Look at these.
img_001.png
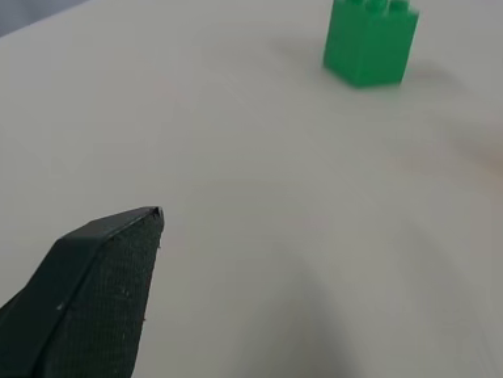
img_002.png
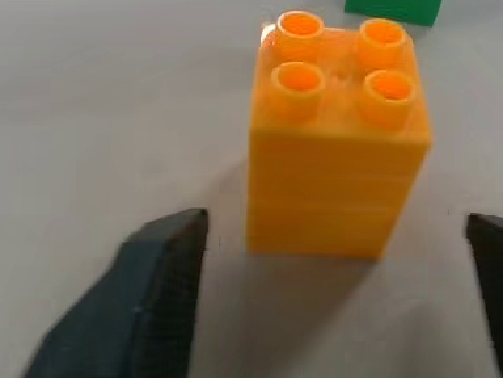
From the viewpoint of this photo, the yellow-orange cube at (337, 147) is 3.4 inches away.
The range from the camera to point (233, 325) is 3.9 inches.
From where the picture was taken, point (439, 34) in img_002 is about 6.5 inches away.
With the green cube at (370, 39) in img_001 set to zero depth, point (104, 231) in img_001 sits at -7.1 inches.
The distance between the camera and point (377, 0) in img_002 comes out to 6.5 inches.
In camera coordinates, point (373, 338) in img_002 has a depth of 3.8 inches.
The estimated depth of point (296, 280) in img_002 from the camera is 4.2 inches.
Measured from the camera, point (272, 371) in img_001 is 5.3 inches away.
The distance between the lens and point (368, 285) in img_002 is 4.1 inches.
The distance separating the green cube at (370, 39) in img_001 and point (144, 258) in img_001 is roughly 8.2 inches.
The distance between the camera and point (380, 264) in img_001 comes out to 6.6 inches.
